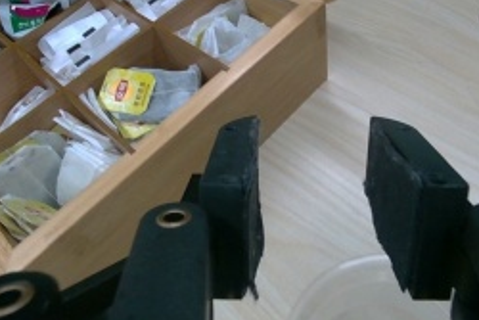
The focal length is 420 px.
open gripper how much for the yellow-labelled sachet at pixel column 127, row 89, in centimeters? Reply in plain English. The estimated width of the yellow-labelled sachet at pixel column 127, row 89 is 3.2 cm.
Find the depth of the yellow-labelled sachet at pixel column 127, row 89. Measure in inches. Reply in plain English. The camera sees the yellow-labelled sachet at pixel column 127, row 89 at a depth of 10.1 in.
